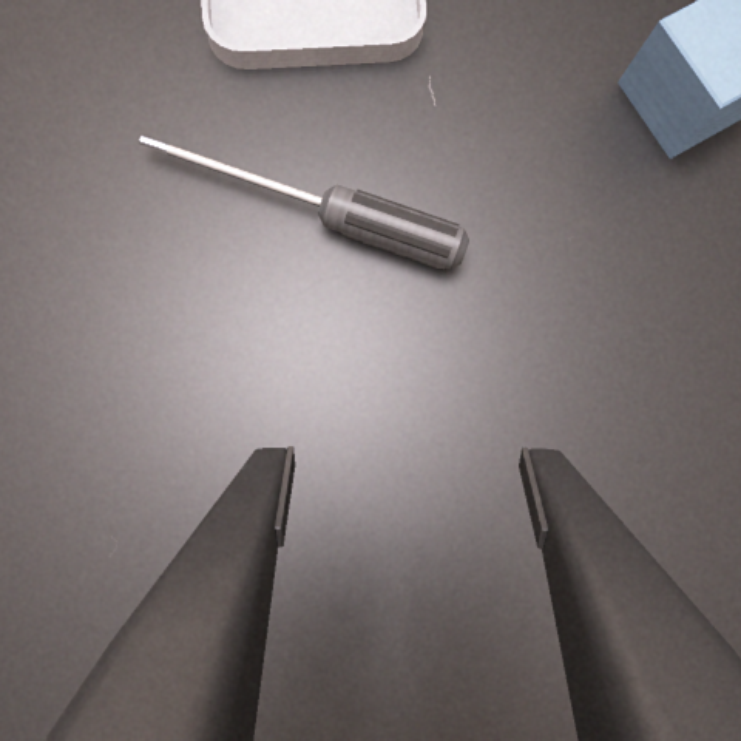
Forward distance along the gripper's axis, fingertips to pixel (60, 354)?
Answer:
10.6 cm
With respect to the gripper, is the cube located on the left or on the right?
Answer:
right
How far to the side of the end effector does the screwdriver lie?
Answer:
left 1.1 cm
